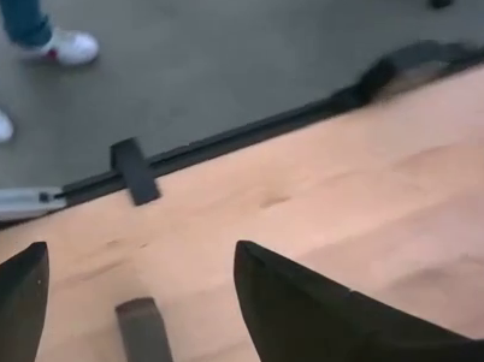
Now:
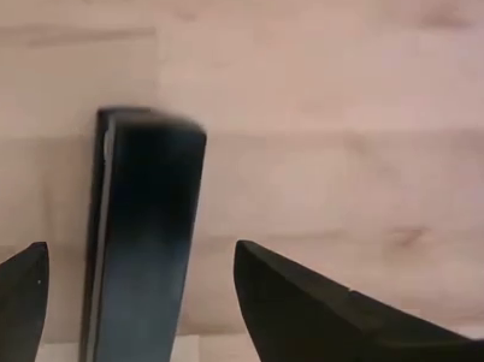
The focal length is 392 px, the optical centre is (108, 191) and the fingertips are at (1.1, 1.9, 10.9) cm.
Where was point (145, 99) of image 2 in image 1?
[136, 293]
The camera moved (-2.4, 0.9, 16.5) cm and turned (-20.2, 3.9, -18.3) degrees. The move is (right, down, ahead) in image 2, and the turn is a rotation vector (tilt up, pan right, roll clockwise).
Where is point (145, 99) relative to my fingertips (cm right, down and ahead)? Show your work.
Same point in image 1: (136, 293)
Lens distortion: small
With the camera's turn undone = (136, 293) rotated by (20.2, -3.9, 18.3) degrees = (98, 154)
Disparity in y = 154 − 99 = 55 px
Pixels from centre = 154 − 191 = -37 px
Depth = (focal length × move down − pixels from centre × move ahead) / disparity = (392 × 0.9 − (-37) × 16.5) / 55 = (352.8 − (-610.5)) / 55 = 963.3 / 55 = 17.5 cm
Right of the camera = (x − centre x) × depth / focal length = (145 − 108) × 17.5 / 392 = 1.7 cm
Down from the camera = (y − centre y) × depth / focal length = (99 − 191) × 17.5 / 392 = -4.1 cm
From the fingertips = (right, down, depth) − fingertips = (1.7, -4.1, 17.5) − (1.1, 1.9, 10.9) = (0.6, -6.0, 6.6) cm
Between the fingers? no
